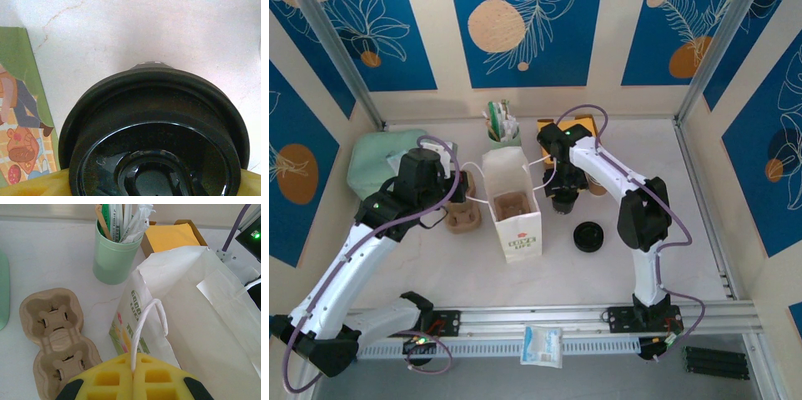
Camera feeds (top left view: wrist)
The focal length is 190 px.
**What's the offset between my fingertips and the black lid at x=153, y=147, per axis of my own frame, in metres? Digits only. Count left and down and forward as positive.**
[0.001, -0.027, -0.011]

